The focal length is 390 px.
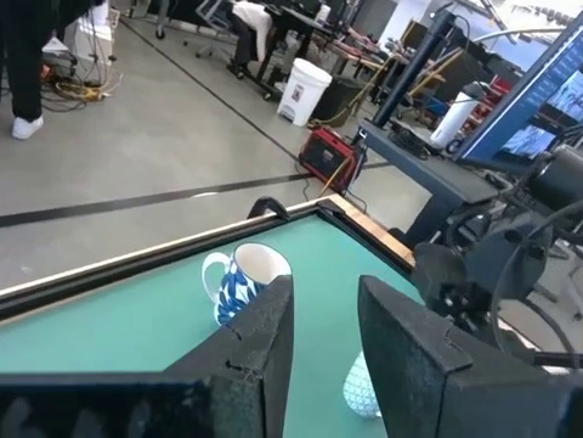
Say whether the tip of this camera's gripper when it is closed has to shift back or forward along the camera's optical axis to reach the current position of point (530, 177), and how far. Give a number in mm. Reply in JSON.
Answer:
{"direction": "forward", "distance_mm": 282}

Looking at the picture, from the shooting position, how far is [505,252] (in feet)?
1.17

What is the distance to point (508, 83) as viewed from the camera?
1.22 metres

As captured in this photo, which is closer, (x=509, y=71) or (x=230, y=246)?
(x=230, y=246)

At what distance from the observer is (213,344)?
0.218 ft

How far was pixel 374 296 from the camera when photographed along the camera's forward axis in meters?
0.09

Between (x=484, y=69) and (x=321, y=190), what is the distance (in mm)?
2009

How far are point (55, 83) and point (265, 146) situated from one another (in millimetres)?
1609

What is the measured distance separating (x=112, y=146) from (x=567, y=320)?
11.936 ft

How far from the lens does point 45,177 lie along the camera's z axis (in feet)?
6.31

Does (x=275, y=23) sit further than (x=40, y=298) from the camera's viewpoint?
Yes

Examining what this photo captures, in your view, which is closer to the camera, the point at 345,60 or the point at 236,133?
the point at 236,133

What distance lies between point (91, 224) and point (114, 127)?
1052mm

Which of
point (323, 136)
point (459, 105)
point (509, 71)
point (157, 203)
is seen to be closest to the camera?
point (509, 71)

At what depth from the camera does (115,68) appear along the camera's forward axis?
3.40 meters

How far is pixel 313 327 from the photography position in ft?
2.03

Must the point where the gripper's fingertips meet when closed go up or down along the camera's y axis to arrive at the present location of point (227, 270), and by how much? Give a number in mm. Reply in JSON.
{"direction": "down", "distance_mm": 46}

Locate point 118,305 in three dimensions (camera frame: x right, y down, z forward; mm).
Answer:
(-221, 111, 498)

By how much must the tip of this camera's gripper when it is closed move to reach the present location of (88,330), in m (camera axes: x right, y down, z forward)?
(-0.247, 0.110, 0.345)

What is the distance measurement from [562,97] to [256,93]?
12.755 feet

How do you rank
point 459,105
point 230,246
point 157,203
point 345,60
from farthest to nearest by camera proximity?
point 345,60
point 157,203
point 459,105
point 230,246

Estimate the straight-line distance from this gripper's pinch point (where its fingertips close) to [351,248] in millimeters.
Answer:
771

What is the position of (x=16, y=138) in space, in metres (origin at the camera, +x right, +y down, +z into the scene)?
(-1.461, -0.428, 2.070)

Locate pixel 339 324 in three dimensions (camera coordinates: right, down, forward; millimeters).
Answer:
(80, 175, 653)

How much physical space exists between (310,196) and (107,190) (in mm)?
1487

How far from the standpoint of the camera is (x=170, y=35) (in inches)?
196.89

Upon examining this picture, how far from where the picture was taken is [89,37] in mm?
3015
